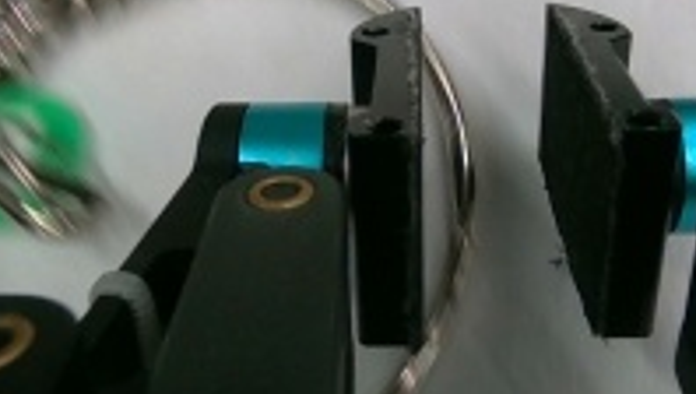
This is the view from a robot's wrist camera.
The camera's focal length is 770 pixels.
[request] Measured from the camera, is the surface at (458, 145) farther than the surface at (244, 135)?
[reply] yes
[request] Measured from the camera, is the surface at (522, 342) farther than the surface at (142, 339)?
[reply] yes
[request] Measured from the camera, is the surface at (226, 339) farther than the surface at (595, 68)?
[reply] no
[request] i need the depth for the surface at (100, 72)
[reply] Looks like 0.128 m.
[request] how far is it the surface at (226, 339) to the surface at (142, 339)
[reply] Somewhere around 0.014 m.
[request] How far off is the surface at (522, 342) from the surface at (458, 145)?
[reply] Around 0.029 m.
